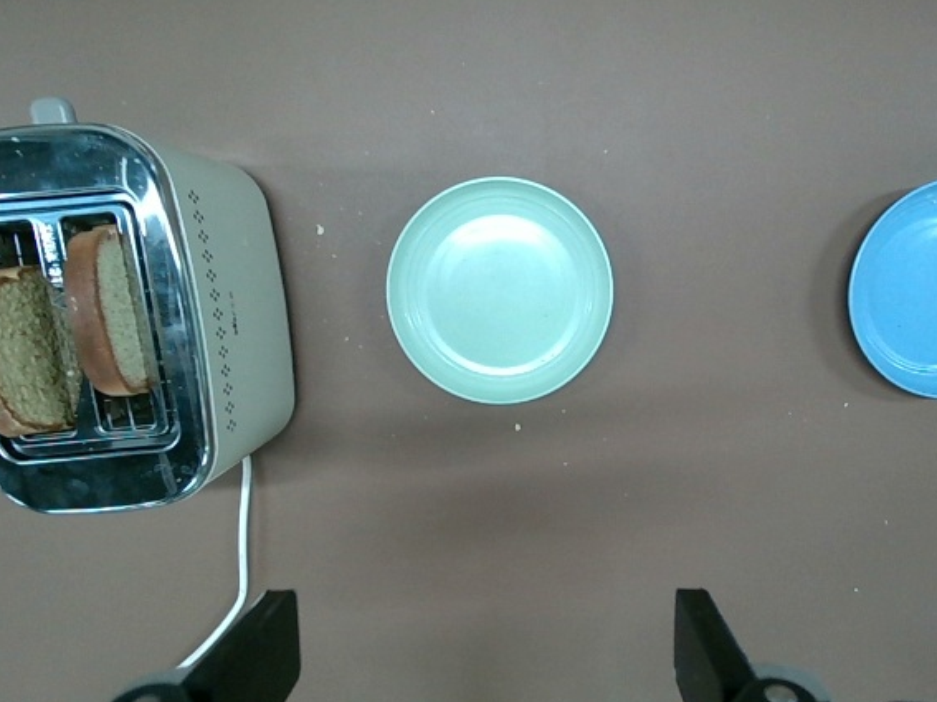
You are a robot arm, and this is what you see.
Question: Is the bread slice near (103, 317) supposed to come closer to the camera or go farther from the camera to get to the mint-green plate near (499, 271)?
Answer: farther

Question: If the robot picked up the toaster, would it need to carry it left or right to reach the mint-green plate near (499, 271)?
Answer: right

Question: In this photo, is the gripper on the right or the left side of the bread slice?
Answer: right

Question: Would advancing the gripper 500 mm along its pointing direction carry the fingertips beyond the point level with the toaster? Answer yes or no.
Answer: yes

